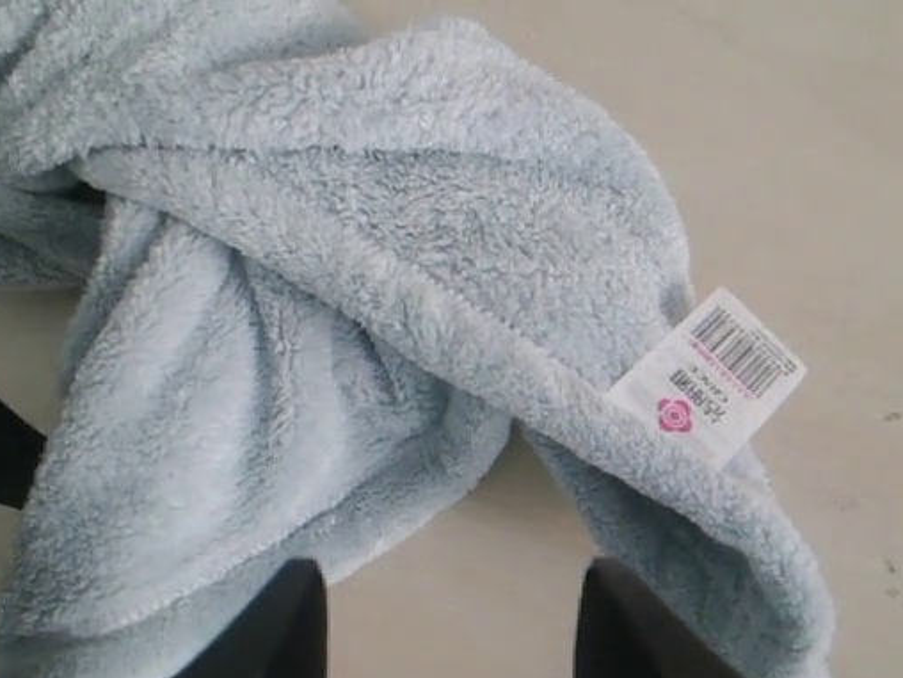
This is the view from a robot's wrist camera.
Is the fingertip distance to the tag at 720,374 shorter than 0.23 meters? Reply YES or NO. YES
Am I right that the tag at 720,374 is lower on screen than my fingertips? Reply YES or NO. NO.
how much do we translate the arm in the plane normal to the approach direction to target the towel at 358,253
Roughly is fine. Just 0.02 meters left and 0.03 meters up.
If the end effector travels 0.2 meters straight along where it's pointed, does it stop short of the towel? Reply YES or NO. NO
